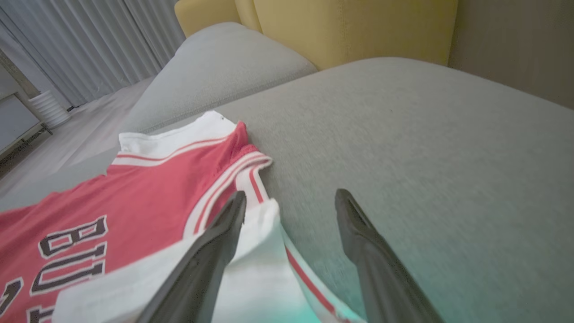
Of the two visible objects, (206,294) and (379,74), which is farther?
(379,74)

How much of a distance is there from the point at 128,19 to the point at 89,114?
1.338 metres

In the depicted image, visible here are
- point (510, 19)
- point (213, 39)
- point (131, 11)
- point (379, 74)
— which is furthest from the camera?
point (131, 11)

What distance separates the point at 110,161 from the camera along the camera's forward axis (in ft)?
0.982

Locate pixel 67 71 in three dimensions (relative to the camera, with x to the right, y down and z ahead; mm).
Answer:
(-2957, -1464, 2824)

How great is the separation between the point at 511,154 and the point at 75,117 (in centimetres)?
369.4

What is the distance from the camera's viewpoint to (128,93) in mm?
2685

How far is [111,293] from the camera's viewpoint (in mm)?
126

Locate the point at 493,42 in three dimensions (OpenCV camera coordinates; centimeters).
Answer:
(43.6, -29.0, 44.2)

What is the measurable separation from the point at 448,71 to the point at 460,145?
0.176 metres

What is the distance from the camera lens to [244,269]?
0.125 meters

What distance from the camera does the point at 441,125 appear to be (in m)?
0.190

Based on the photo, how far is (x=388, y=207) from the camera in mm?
144

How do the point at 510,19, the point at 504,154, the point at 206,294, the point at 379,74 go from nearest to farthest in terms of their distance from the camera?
1. the point at 206,294
2. the point at 504,154
3. the point at 379,74
4. the point at 510,19

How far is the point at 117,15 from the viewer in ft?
8.669

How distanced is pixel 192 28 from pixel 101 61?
1.623 meters

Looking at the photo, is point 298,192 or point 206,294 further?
point 298,192

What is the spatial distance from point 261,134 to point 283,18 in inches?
28.83

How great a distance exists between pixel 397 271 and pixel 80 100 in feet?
14.408

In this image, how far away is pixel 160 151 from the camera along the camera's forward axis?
25.0 centimetres

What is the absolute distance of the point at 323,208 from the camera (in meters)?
0.153

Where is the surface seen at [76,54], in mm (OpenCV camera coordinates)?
(-2769, -1642, 2758)

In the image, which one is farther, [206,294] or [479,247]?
[479,247]
